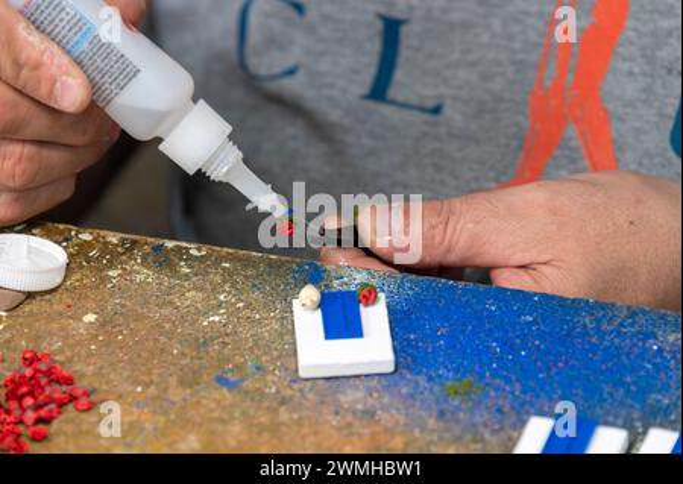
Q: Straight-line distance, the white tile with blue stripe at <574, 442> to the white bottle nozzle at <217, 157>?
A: 15 centimeters.
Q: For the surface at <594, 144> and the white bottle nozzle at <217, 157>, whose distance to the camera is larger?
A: The surface at <594, 144>.
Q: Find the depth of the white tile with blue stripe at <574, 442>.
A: 40 centimeters.
